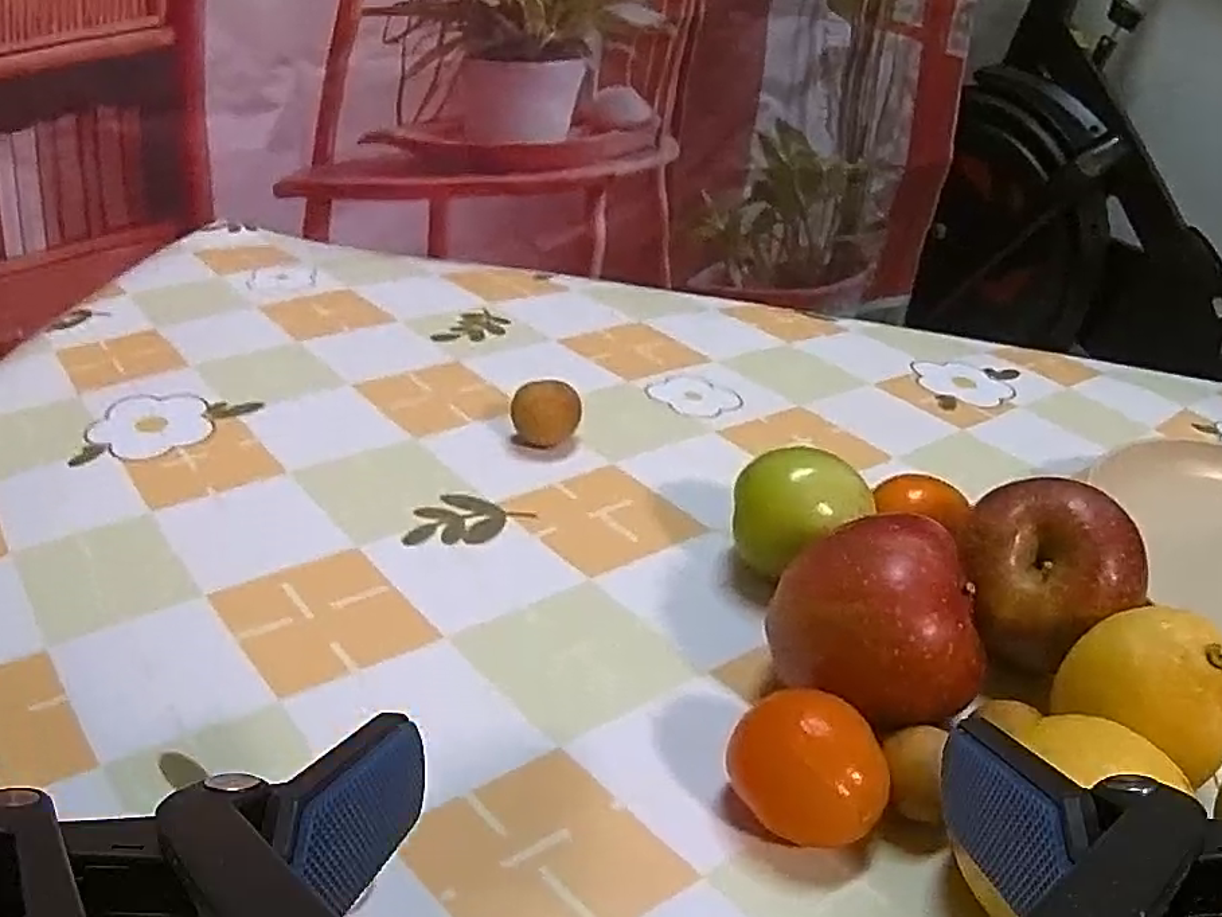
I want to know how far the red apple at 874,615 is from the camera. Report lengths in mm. 254 mm
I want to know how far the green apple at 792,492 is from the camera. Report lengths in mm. 319 mm
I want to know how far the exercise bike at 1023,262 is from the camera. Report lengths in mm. 1418 mm
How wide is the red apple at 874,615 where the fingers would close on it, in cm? 5.6 cm
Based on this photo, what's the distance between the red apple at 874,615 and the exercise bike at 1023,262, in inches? 51.5 in
